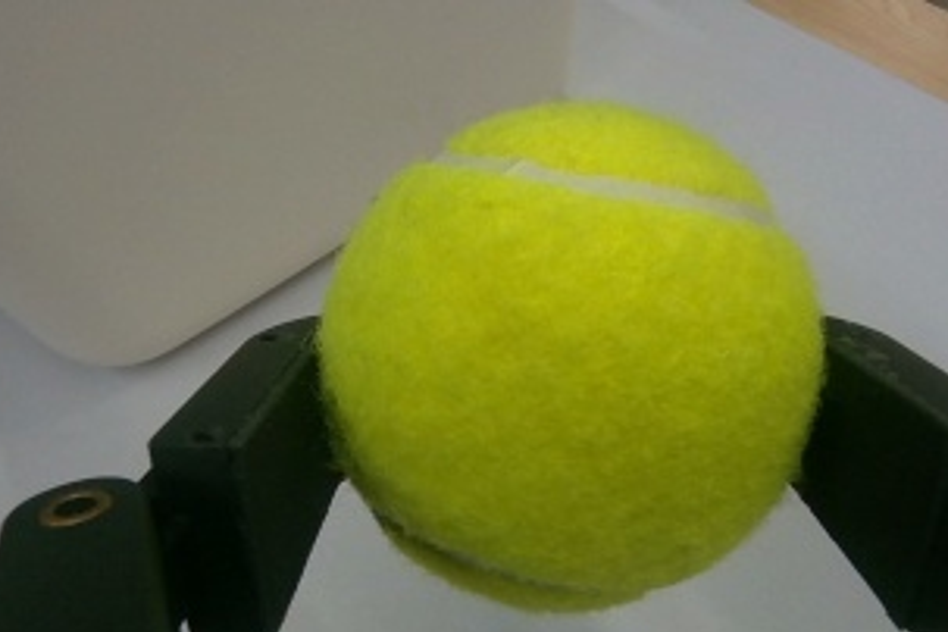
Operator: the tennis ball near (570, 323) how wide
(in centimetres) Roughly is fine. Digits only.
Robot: 6
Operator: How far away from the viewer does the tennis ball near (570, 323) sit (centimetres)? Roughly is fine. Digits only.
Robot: 7
